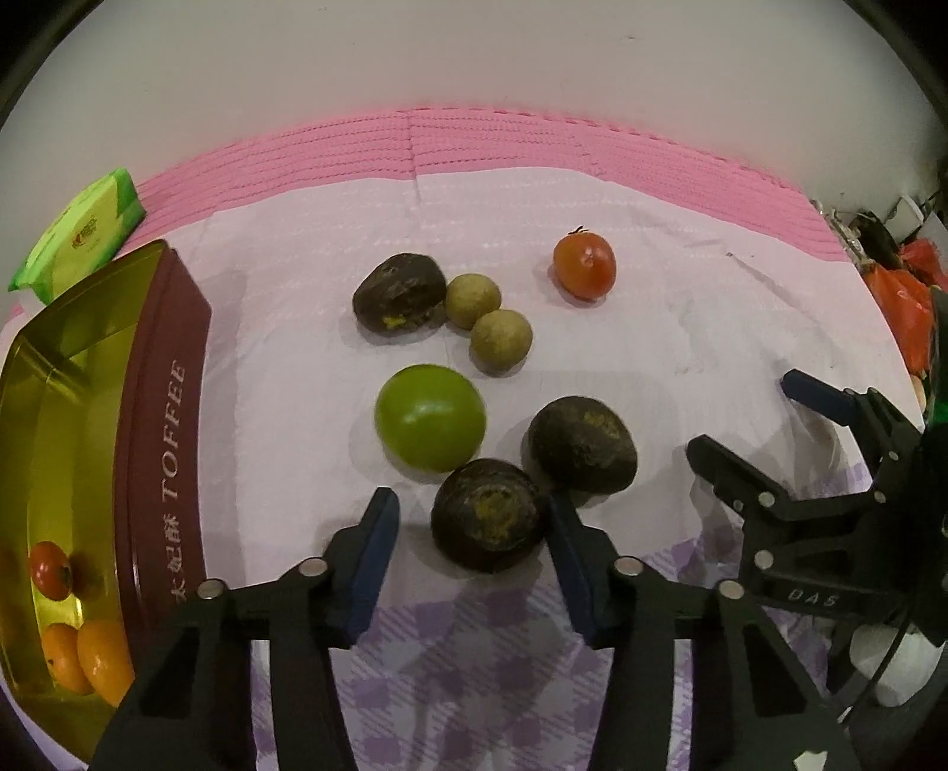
In the comparison between the red tomato at x=584, y=261 and the dark fruit at x=489, y=515, the closer to the camera is the dark fruit.
The span of the dark fruit at x=489, y=515 from edge to edge is 4cm.
The green fruit at x=429, y=410 measures 4cm across.
Looking through the camera, the green fruit at x=429, y=410 is about 11cm away.
